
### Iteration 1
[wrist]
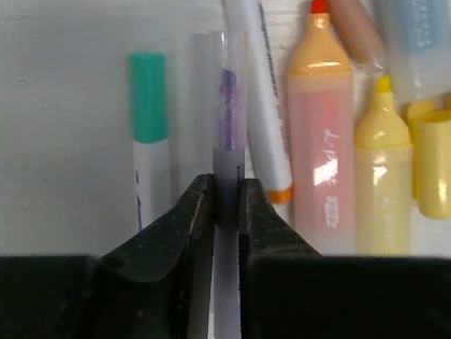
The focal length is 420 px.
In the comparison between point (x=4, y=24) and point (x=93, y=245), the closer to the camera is point (x=4, y=24).
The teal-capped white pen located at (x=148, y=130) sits 0.148m from the camera.

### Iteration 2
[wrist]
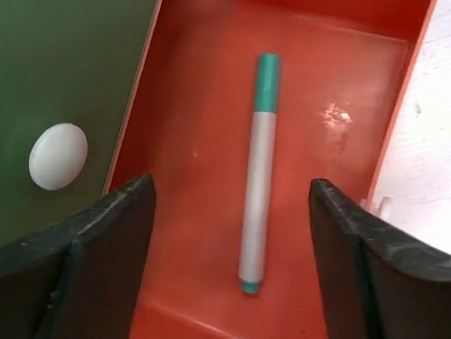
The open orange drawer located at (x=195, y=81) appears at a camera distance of 0.234m.
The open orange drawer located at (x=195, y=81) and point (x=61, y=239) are 0.156m apart.
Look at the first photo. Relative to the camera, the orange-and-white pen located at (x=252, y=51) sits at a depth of 0.142m.
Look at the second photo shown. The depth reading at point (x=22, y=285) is 0.068m.

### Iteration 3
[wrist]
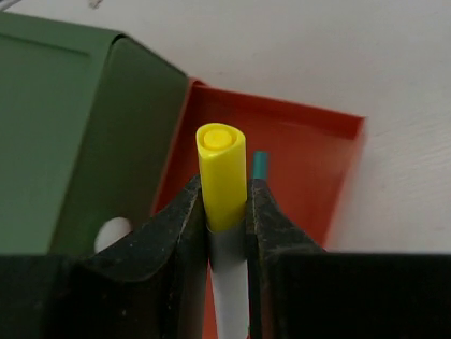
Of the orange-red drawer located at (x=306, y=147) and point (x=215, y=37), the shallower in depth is the orange-red drawer located at (x=306, y=147).
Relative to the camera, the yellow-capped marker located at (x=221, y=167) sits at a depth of 0.108m.
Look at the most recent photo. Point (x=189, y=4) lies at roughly 0.424m from the camera.

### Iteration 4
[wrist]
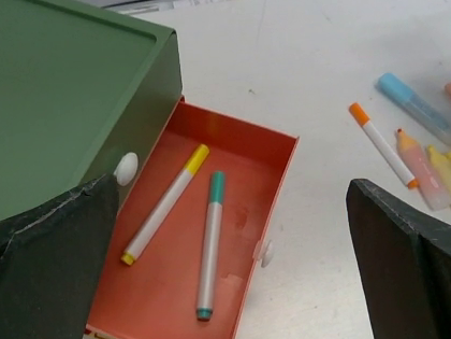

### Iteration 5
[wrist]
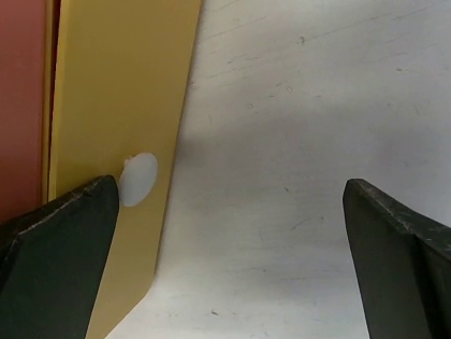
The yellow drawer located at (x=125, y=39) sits 0.123m from the camera.
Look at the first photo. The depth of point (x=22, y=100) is 0.147m.
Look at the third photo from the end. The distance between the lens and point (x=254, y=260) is 0.083m.

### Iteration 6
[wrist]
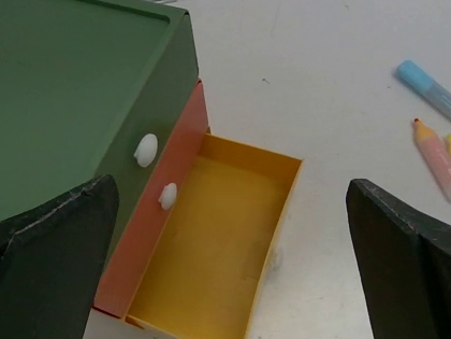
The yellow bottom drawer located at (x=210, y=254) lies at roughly 0.425m from the camera.
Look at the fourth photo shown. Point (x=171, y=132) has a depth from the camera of 0.401m.
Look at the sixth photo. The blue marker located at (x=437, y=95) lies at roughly 0.473m from the camera.
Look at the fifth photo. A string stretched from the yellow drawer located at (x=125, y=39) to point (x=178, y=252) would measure 0.128m.
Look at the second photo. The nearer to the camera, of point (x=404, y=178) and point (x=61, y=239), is point (x=61, y=239).
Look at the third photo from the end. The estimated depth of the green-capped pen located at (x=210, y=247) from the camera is 0.349m.
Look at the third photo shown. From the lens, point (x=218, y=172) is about 0.109m away.
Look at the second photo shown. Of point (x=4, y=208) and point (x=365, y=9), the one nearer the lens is point (x=4, y=208).
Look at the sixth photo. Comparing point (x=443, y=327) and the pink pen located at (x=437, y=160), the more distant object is the pink pen located at (x=437, y=160).
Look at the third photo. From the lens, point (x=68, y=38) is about 0.189m away.
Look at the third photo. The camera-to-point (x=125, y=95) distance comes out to 0.197m.
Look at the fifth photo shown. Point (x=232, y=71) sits 0.169m from the camera.
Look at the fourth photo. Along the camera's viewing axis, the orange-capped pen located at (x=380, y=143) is 0.484m out.
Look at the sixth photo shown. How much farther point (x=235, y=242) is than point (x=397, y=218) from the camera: 0.326m.
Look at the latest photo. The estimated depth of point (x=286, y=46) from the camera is 0.541m.
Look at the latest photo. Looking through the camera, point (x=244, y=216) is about 0.439m away.
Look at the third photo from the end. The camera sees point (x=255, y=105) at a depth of 0.516m.
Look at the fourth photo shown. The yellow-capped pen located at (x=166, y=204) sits 0.362m from the camera.
